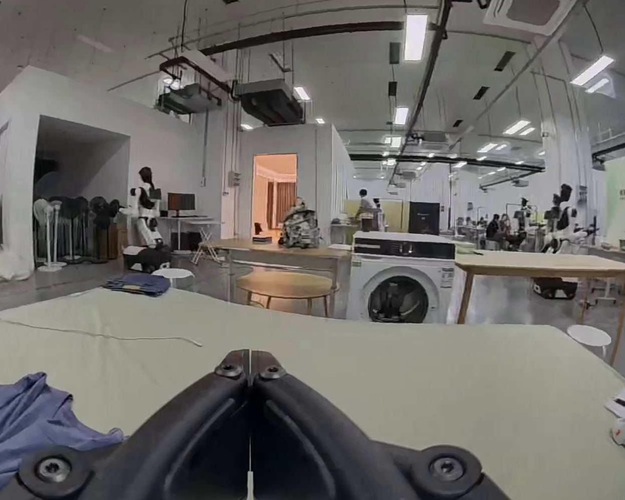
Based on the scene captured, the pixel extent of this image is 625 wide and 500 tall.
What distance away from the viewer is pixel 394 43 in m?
5.744

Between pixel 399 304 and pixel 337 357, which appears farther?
pixel 399 304

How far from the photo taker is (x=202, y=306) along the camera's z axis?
106.6cm

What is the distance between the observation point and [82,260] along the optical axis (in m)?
3.676

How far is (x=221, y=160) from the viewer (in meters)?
6.118

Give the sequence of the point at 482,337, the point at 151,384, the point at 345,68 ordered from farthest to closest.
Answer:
the point at 345,68 → the point at 482,337 → the point at 151,384

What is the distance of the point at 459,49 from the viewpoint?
18.056 ft

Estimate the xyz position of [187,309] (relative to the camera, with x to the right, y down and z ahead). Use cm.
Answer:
(-47.2, 23.6, 100.4)

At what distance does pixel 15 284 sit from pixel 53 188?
11.674 feet

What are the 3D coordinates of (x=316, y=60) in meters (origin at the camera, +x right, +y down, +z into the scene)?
(0.341, -5.136, 6.683)

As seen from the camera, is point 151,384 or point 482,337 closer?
point 151,384

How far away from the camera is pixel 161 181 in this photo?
5.208 meters

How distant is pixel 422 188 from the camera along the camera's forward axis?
839.8cm

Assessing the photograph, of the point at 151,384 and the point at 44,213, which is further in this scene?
the point at 44,213

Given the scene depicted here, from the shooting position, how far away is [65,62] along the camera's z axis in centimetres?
388.7

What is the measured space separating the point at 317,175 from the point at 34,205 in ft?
18.778

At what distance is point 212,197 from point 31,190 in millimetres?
4028

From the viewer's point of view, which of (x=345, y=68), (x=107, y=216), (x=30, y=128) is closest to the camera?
(x=30, y=128)

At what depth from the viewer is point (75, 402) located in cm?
37.2

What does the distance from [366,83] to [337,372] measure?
357.86 inches

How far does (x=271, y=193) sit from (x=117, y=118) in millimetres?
4099

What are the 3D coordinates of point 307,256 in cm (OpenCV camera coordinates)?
(-3.0, 4.1, 172.0)

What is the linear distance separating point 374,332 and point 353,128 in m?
8.797
